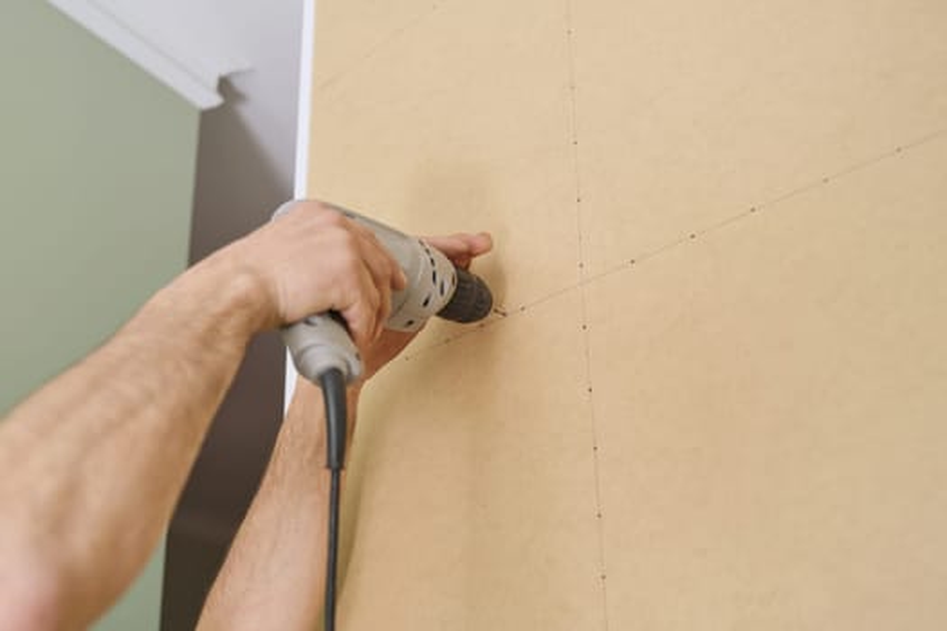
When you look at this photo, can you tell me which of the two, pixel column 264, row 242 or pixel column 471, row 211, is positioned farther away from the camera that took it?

pixel column 471, row 211

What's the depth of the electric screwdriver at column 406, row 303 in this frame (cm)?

roughly 110.4 centimeters

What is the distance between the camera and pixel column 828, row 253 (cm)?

roughly 94.1 centimeters

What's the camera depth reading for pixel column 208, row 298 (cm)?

roughly 101.9 centimeters

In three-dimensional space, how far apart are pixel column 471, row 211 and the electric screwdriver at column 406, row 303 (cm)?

roughly 14.9 centimeters

